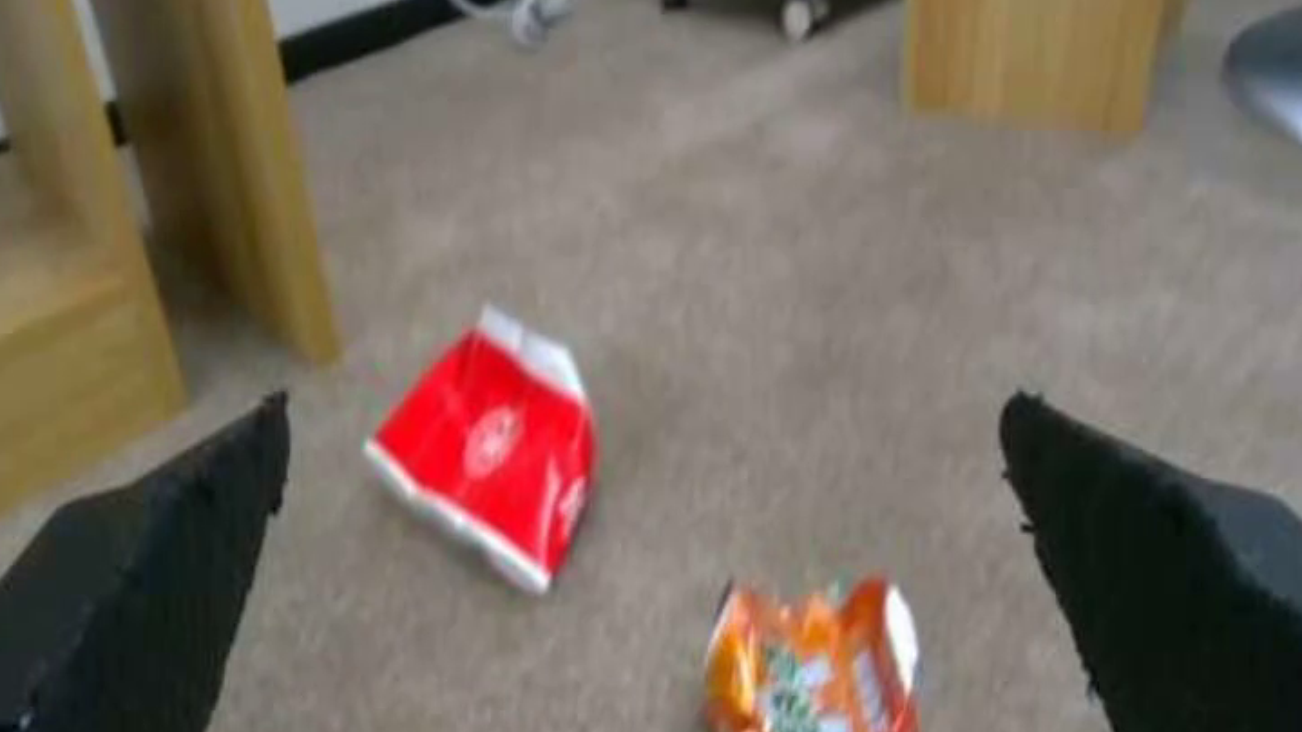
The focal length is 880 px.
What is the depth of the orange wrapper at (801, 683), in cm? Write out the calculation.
Actual size: about 8.9 cm
Opposite edges: (705, 683), (919, 683)
Apparent size = 919 - 705 = 214 px
Distance from the camera = focal length * actual size / apparent size = 880 * 8.9 / 214 = 36.6 cm
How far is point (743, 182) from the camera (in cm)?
86.5
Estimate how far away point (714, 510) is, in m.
0.530
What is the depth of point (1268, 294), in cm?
62.3
